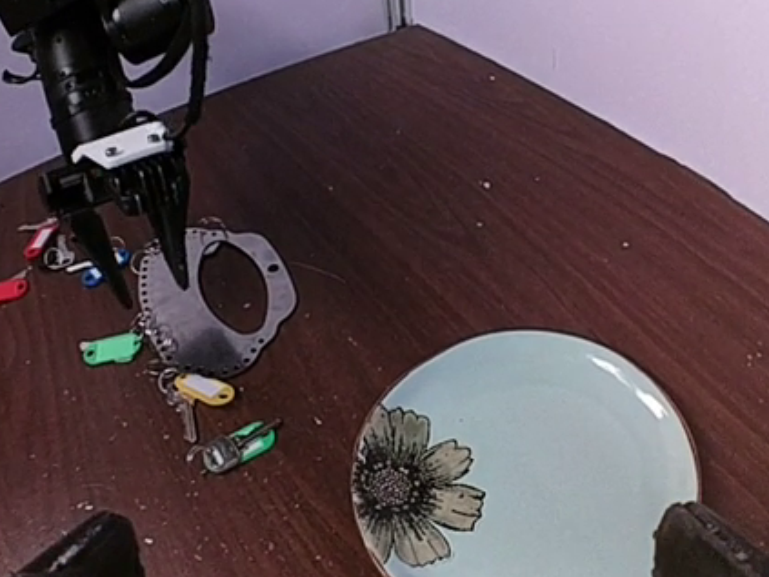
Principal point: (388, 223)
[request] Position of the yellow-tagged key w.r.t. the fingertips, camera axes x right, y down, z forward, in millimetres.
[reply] -132, 56, 304
